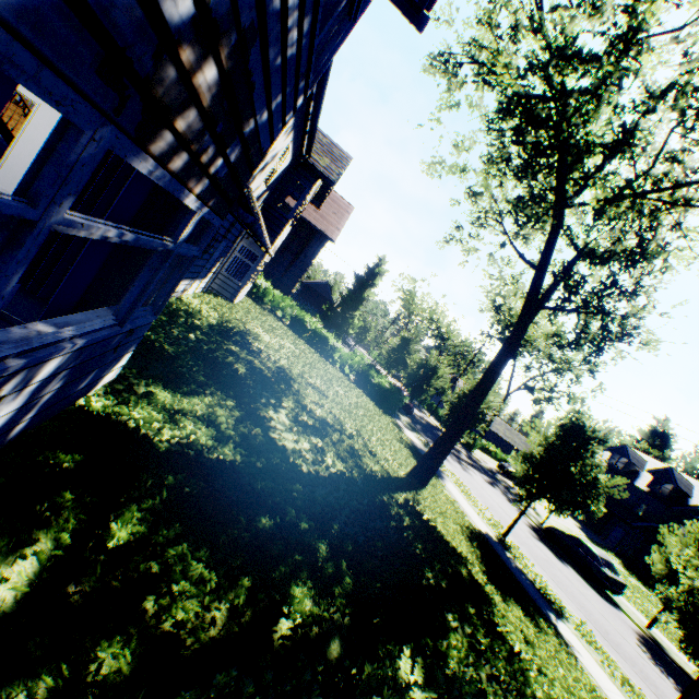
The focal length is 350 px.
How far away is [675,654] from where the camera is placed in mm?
17562

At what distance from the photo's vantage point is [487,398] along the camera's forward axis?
2309 centimetres

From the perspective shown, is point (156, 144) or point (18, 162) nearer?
point (156, 144)

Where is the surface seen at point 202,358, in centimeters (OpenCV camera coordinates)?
(-312, 20, 743)

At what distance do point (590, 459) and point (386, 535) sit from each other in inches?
545

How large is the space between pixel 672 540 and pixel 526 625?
16.7 metres

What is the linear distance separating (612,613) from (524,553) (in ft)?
18.4

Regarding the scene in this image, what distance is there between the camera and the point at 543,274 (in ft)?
42.9

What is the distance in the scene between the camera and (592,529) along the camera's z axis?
39.2 m

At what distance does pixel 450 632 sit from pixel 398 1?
30.3ft

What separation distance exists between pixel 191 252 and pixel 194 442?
2461mm

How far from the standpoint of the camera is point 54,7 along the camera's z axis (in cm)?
109

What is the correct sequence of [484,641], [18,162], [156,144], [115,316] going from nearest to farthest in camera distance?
[156,144] < [115,316] < [484,641] < [18,162]

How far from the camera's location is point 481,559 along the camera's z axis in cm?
1108

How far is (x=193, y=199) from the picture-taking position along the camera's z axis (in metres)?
3.15

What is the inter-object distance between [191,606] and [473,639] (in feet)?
17.1

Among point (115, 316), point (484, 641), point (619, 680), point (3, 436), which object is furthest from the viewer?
point (619, 680)

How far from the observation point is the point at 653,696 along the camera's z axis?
37.0ft

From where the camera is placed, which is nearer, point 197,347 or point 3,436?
point 3,436

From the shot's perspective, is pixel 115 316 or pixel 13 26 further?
pixel 115 316

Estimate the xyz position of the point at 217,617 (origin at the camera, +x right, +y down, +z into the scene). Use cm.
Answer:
(-111, 225, 294)

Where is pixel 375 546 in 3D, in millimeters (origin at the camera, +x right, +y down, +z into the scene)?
(429, 3298, 5848)

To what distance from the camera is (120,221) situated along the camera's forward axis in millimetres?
3330
